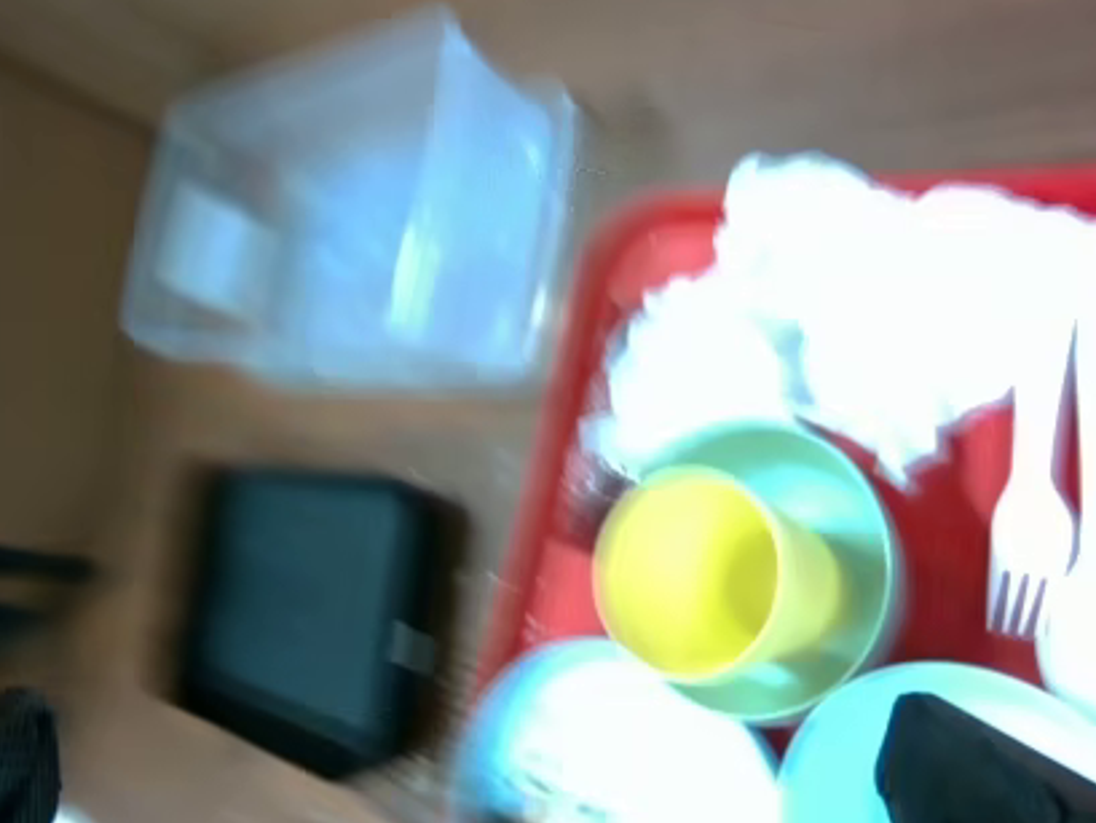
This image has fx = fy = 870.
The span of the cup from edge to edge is 8 centimetres.
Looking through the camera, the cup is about 33 centimetres away.
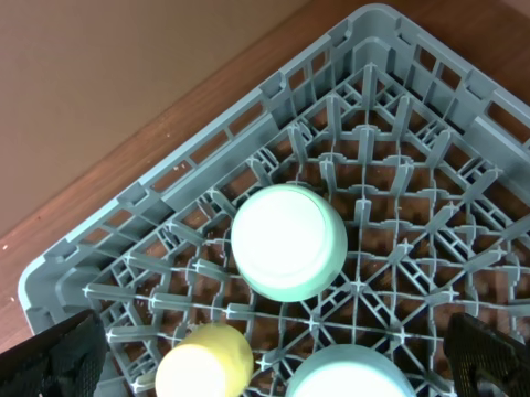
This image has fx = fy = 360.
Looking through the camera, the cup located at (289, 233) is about 33 centimetres away.
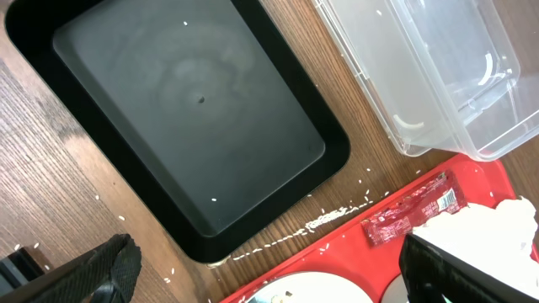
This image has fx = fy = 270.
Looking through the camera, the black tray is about 27 centimetres away.
